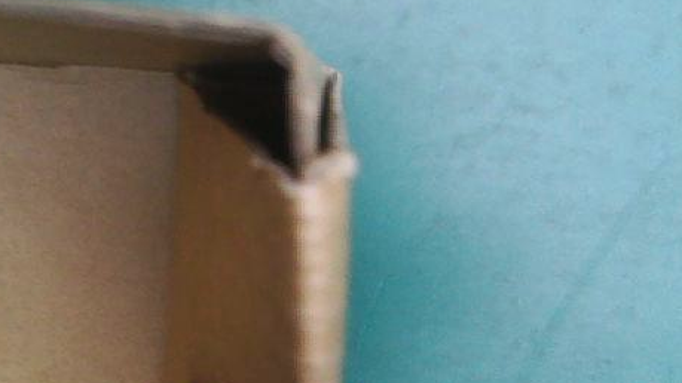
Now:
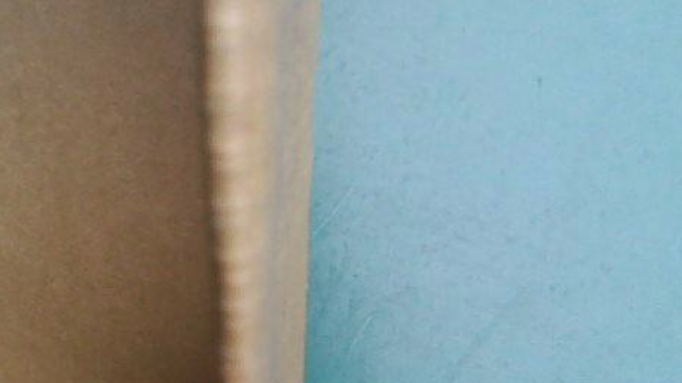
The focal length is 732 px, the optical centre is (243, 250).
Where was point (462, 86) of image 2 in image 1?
out of view
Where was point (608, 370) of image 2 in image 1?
out of view
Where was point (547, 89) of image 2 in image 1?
out of view
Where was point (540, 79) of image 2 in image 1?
out of view
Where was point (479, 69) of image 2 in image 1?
out of view
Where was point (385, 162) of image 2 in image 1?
out of view
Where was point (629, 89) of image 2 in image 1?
out of view
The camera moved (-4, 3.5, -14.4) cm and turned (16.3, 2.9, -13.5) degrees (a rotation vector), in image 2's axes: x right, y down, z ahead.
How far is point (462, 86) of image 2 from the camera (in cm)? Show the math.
In image 1: out of view, so can't triangulate
Depth ≈ 32.2 cm
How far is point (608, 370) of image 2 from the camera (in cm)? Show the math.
In image 1: out of view, so can't triangulate
Depth ≈ 30.7 cm
